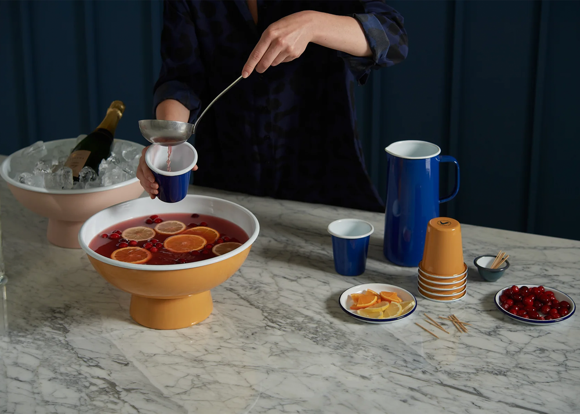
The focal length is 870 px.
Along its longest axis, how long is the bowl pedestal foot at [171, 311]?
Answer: 14 cm
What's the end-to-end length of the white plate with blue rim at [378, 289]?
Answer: 14 cm
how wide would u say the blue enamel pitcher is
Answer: 12 cm
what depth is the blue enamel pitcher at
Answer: 166 cm
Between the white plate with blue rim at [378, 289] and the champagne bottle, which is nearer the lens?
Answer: The white plate with blue rim
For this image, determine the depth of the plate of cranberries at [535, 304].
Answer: 154 cm
